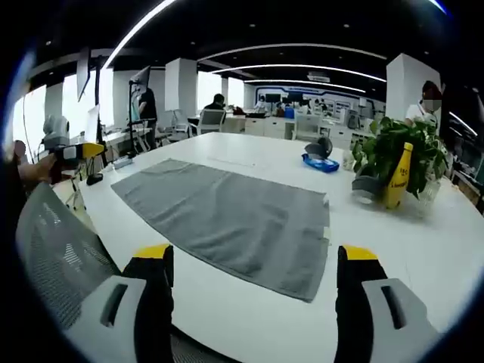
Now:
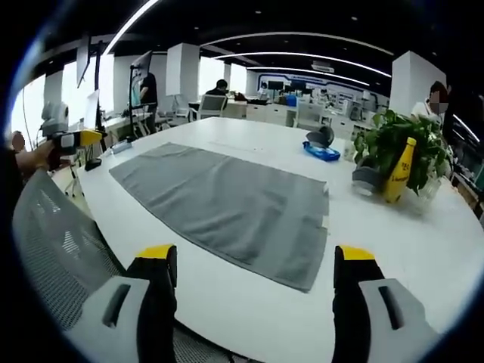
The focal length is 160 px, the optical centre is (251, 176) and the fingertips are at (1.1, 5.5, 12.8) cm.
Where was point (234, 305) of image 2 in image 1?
[238, 316]
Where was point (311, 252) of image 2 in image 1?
[313, 263]
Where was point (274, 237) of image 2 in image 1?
[276, 250]
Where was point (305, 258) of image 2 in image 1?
[307, 269]
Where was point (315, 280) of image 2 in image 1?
[317, 290]
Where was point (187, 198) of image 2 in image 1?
[190, 215]
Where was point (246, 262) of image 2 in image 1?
[249, 274]
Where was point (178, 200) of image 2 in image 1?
[181, 217]
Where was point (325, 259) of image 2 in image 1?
[327, 268]
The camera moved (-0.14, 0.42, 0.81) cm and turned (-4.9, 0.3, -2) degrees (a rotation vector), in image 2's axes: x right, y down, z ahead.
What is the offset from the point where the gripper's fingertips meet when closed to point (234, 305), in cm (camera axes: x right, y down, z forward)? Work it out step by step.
In image 1: (238, 316)
Lens distortion: too large to triangulate
Estimated depth ≈ 15.8 cm
Right of the camera ≈ -2.3 cm
Down from the camera ≈ 17.0 cm
From the fingertips = (right, down, depth) − fingertips = (-2.3, 17.0, 15.8) − (1.1, 5.5, 12.8) = (-3.4, 11.5, 3.0) cm
Would the fingertips close on that exact spot? no
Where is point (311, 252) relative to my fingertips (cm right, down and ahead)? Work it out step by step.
In image 1: (313, 263)
Lens distortion: too large to triangulate
Estimated depth ≈ 23.8 cm
Right of the camera ≈ 10.3 cm
Down from the camera ≈ 13.1 cm
From the fingertips = (right, down, depth) − fingertips = (10.3, 13.1, 23.8) − (1.1, 5.5, 12.8) = (9.2, 7.6, 11.0) cm
Would the fingertips close on that exact spot? no
